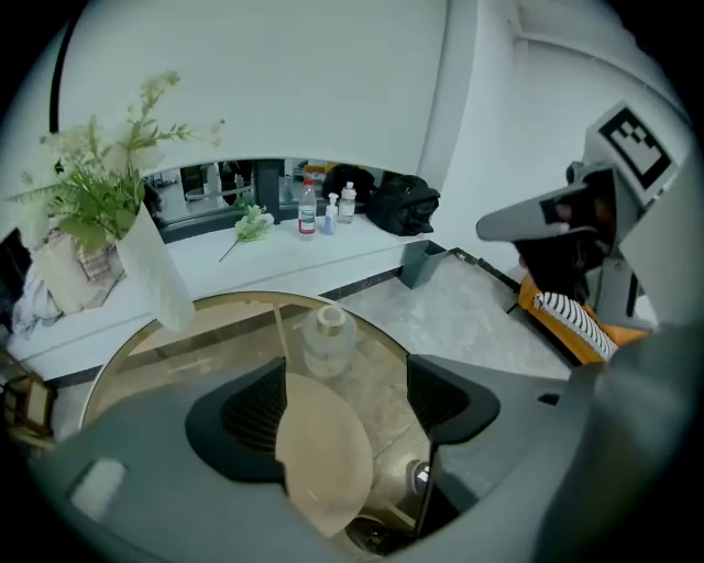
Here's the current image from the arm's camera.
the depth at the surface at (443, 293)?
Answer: 113.7 cm
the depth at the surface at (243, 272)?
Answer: 51.6 cm
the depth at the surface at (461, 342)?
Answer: 80.4 cm
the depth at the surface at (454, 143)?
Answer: 71.6 cm
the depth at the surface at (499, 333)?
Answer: 86.8 cm
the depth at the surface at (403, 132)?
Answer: 71.0 cm
